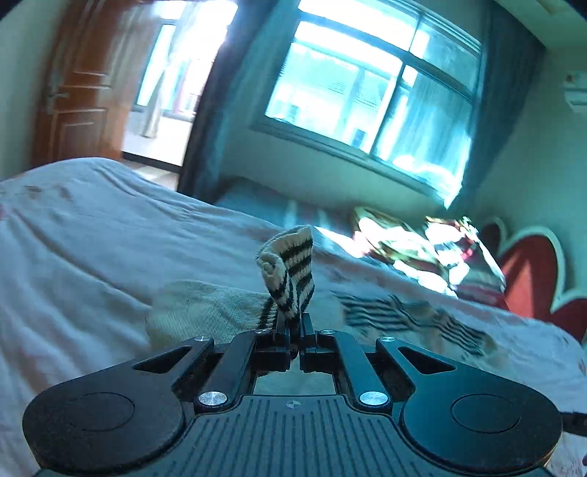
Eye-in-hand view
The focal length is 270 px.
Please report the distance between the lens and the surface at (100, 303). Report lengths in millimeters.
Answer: ~194 millimeters.
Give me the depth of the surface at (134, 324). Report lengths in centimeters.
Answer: ~19.5 centimeters.
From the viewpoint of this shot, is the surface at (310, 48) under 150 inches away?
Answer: Yes.
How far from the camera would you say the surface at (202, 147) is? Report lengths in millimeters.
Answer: ~1632 millimeters.
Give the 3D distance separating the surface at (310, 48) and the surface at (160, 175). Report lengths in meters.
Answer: ~1.983 meters.
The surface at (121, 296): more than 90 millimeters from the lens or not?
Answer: Yes.
